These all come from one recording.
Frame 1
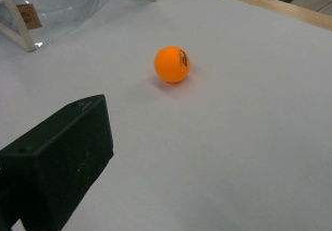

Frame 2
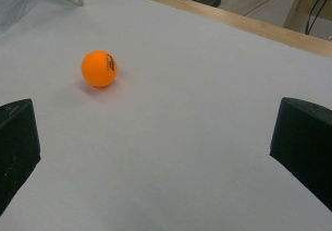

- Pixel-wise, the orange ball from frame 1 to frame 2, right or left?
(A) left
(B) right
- A
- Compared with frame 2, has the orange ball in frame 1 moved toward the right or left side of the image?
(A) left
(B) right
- B
